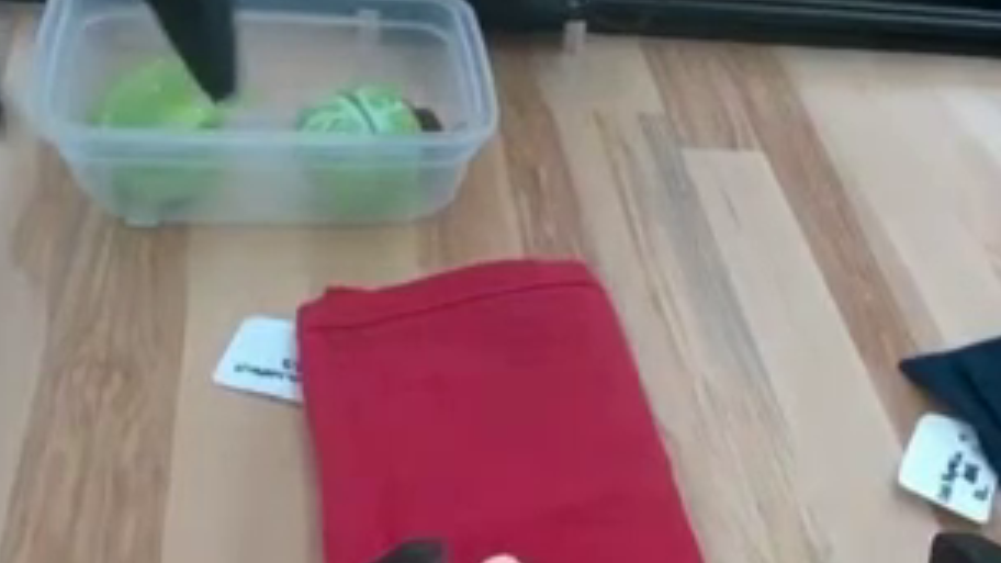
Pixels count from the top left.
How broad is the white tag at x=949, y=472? 34 mm.
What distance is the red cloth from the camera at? 370 mm.
